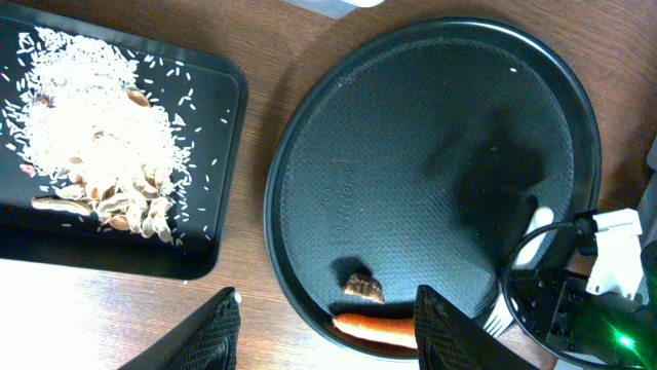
**Question:** Can you see if the shallow black tray at [441, 139] is left of the fingertips? Write 1 for yes and 0 for no.
**Answer:** 0

**Question:** How far apart sideways are the gripper tips and the carrot at [384, 330], and in what direction?
**Answer:** Looks like 2.4 inches right.

**Question:** Quick check: fingertips to the shallow black tray at [441, 139], along the approach axis, how far?
**Answer:** 9.8 inches in the pointing direction.

